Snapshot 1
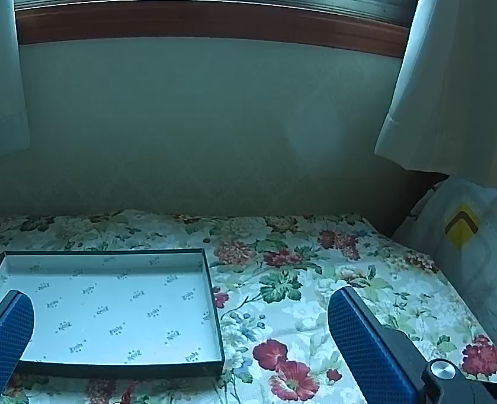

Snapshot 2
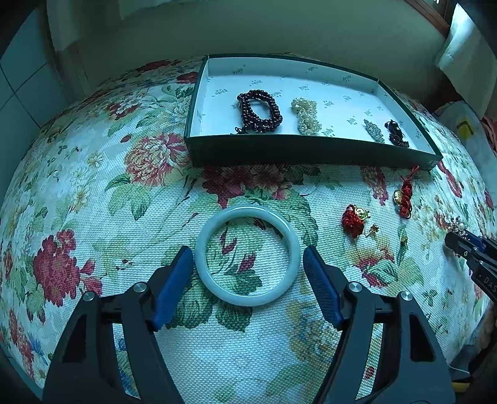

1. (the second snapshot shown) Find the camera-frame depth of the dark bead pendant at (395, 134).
Its depth is about 20.9 cm.
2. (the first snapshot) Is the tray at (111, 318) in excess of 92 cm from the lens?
no
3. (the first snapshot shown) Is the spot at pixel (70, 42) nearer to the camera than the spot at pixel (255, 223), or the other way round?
the spot at pixel (70, 42)
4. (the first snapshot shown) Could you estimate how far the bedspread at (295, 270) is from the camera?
59.9 cm or so.
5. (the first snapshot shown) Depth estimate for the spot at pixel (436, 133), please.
Close to 62.6 cm.
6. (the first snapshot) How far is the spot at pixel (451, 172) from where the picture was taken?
67.7 cm, roughly.
